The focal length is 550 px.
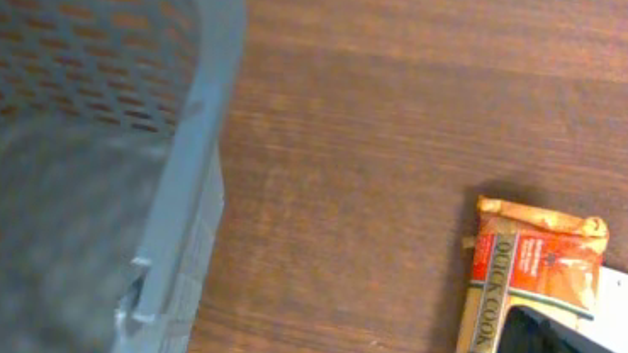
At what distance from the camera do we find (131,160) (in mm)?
468

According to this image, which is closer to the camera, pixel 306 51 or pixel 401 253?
pixel 401 253

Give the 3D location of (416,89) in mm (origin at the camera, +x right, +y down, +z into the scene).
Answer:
(92, -81, 520)

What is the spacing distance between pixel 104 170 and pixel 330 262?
0.21 meters

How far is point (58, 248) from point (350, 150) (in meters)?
0.27

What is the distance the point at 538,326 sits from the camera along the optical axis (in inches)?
3.63

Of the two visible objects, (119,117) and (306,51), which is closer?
(119,117)

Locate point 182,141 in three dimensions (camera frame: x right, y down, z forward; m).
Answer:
(-0.050, -0.013, 0.205)

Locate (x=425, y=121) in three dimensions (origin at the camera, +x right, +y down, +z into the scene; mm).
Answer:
(97, -50, 511)

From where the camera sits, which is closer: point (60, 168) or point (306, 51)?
point (60, 168)

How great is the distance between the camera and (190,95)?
20.9 centimetres

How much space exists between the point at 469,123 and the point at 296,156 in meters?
0.16

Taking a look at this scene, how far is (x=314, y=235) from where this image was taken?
0.48 m

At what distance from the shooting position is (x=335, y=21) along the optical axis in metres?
0.54

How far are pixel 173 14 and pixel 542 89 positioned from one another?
1.205 feet

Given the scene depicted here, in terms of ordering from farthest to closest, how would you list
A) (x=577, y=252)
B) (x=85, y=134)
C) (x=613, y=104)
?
(x=613, y=104), (x=85, y=134), (x=577, y=252)

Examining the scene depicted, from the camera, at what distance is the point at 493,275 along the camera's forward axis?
443 mm

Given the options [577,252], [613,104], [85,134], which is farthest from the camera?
[613,104]

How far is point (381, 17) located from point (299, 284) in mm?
264

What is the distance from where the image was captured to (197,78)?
210 millimetres

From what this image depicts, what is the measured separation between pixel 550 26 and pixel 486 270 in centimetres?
24.5

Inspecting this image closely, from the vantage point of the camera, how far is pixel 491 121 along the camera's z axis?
0.51 meters

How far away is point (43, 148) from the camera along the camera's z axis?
1.549 ft
